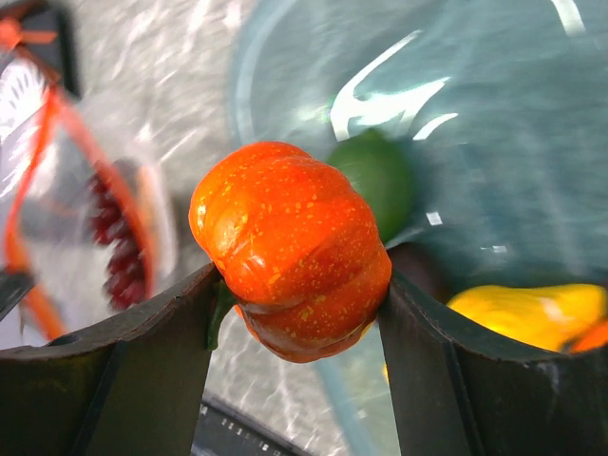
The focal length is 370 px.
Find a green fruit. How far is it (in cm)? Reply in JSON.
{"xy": [372, 161], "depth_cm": 23.7}
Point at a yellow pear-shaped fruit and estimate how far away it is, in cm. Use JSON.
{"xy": [545, 317], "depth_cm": 20.6}
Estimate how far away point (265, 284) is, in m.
0.105
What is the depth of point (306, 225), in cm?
10.8
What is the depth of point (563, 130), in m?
0.226
